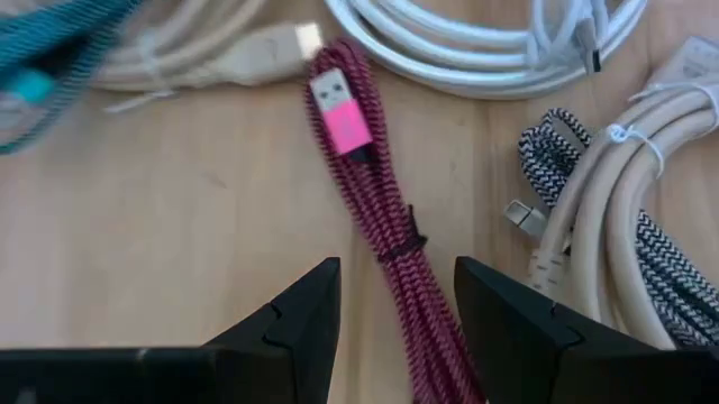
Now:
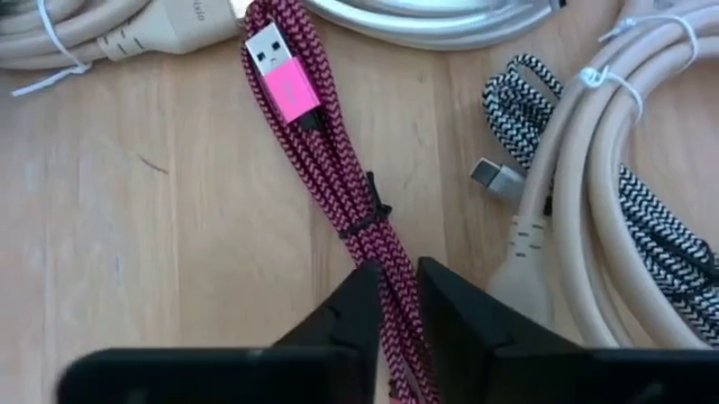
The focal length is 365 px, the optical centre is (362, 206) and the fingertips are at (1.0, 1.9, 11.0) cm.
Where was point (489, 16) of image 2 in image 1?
[528, 74]
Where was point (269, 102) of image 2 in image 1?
[325, 134]
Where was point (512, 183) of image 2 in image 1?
[538, 222]
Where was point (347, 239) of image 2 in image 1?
[384, 263]
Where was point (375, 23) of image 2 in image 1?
[426, 72]
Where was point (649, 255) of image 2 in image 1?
[671, 305]
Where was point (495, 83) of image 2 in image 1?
[531, 133]
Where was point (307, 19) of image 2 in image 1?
[367, 67]
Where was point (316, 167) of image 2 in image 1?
[361, 196]
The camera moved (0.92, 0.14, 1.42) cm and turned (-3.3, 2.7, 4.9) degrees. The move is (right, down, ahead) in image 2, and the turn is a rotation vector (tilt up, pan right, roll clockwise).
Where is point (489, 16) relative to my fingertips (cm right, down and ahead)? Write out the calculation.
Match in image 1: (528, 74)
Lens distortion: small
Without the rotation = (528, 74) rotated by (3.3, -2.7, -4.9) degrees = (499, 39)
Disparity in y = 39 - 16 = 23 px
Pixels from centre = 39 - 206 = -167 px
Depth = (focal length · move down - pixels from centre · move ahead) / disparity = (365 · 0.14 - (-167) · 1.42) / 23 = (51.1 - (-237.14)) / 23 = 288.24 / 23 = 12.5 cm
Right of the camera = (x - centre x) · depth / focal length = (489 - 362) · 12.5 / 365 = 4.3 cm
Down from the camera = (y - centre y) · depth / focal length = (16 - 206) · 12.5 / 365 = -6.5 cm
Offset = (right, down, depth) - fingertips = (4.3, -6.5, 12.5) - (1.0, 1.9, 11.0) = (3.3, -8.4, 1.5) cm
Between the fingers? no
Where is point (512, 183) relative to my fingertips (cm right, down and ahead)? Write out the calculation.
Match in image 1: (538, 222)
Lens distortion: small
Without the rotation = (538, 222) rotated by (3.3, -2.7, -4.9) degrees = (517, 187)
Disparity in x = 517 - 512 = 5 px, too small to triangulate
Depth by eye ≈ 12.6 cm
Right of the camera = (x - centre x) · depth / focal length = (512 - 362) · 12.6 / 365 = 5.2 cm
Down from the camera = (y - centre y) · depth / focal length = (183 - 206) · 12.6 / 365 = -0.8 cm
Offset = (right, down, depth) - fingertips = (5.2, -0.8, 12.6) - (1.0, 1.9, 11.0) = (4.2, -2.7, 1.6) cm
Between the fingers? no
